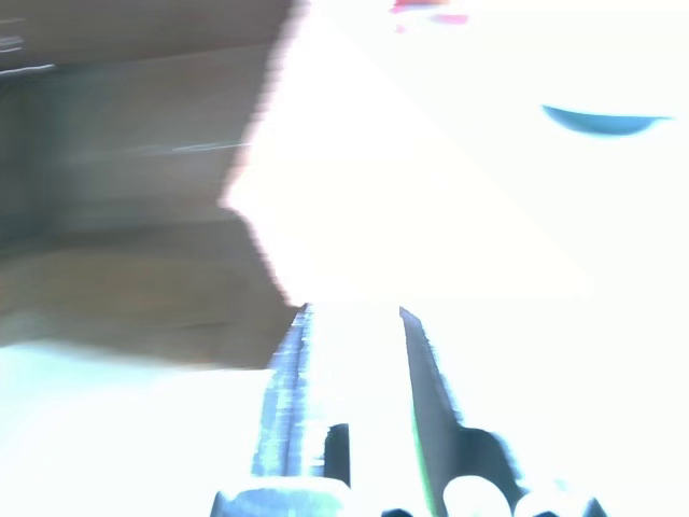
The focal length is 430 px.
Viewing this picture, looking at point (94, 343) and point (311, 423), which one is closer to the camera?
point (311, 423)

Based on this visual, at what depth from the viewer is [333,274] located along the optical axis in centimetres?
11.8

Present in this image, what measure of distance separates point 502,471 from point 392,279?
71 millimetres

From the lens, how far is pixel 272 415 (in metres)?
0.06

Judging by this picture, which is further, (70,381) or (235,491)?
(70,381)

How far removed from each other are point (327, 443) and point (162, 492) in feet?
0.32

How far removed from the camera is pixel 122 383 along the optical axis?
0.522 feet

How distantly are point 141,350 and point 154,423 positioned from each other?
1.42 inches

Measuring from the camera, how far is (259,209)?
12.2 centimetres

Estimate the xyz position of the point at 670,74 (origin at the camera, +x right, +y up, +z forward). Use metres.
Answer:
(0.131, 0.073, 0.166)

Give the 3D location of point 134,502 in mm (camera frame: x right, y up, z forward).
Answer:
(-64, -76, 132)

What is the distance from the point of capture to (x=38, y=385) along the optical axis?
157 millimetres

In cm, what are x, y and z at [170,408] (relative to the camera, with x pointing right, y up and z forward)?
(-6.0, -5.3, 15.0)

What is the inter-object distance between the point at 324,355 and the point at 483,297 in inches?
2.37

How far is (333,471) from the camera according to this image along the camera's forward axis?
6.1cm

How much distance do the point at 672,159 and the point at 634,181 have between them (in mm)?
15

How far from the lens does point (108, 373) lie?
0.16m

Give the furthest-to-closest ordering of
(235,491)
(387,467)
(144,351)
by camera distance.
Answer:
1. (144,351)
2. (387,467)
3. (235,491)

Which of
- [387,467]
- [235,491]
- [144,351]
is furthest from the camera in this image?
[144,351]

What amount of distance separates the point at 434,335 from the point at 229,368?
8.0 cm

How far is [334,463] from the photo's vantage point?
0.06m

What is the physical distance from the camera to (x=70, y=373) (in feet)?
0.53
